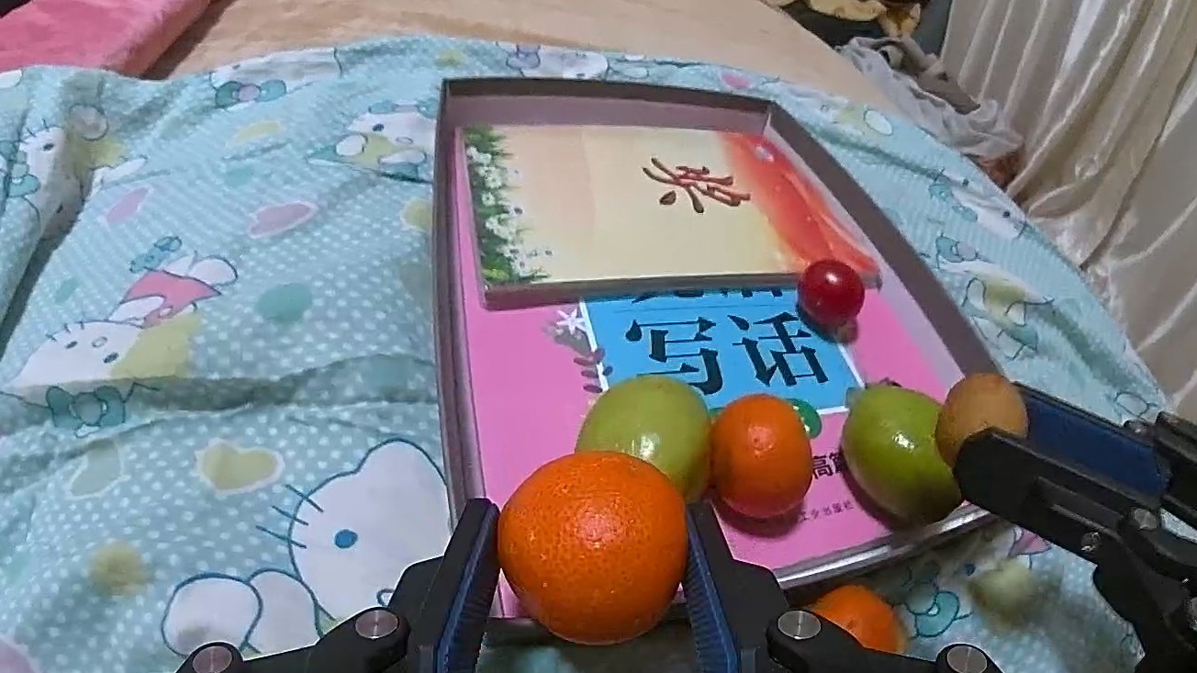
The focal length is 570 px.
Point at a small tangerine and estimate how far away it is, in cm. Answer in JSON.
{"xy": [760, 454], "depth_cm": 16.0}
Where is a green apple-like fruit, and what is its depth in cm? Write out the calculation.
Pixel: (648, 427)
Opposite edges: (596, 401), (712, 455)
Size in the image = √((712 − 596)² + (455 − 401)²) = 128 px
Real size ≈ 3.6 cm
Distance = focal length × real size / size in the image = 570 × 3.6 / 128 = 16.0 cm
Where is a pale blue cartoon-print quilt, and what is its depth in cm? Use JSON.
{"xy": [148, 386], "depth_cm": 15.8}
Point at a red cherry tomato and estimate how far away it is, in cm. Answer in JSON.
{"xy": [832, 291], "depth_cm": 22.9}
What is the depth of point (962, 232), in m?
0.345
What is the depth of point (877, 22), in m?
1.292
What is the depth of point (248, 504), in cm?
15.3
